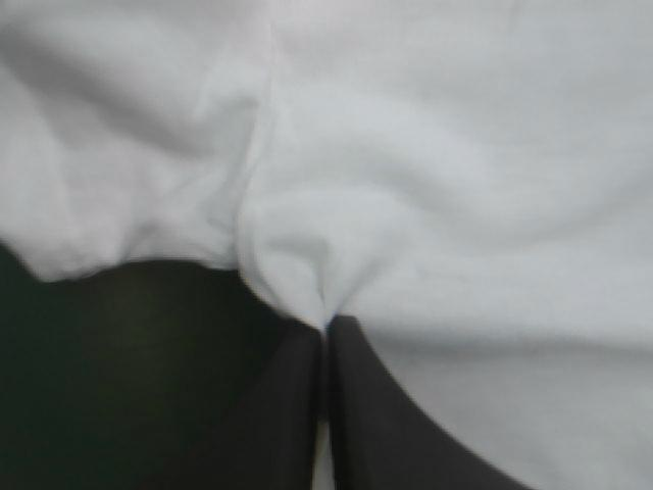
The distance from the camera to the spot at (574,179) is 13.5 centimetres.
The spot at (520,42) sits 12.8 centimetres from the camera.
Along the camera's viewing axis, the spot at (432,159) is 13.0 centimetres out.
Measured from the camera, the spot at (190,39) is 12.4 centimetres away.
